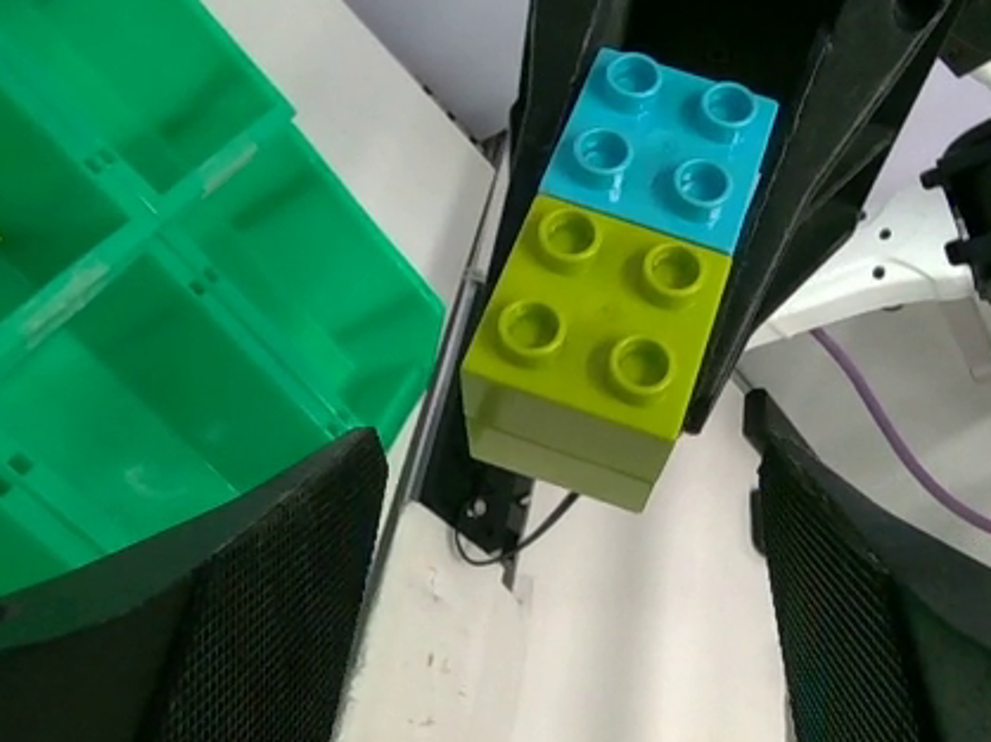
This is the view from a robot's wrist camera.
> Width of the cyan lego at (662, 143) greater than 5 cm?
Nope.
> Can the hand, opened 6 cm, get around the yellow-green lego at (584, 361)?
Yep.
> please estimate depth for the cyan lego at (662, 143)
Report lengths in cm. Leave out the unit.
14.6
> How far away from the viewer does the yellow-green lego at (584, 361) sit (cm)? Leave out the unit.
12.9
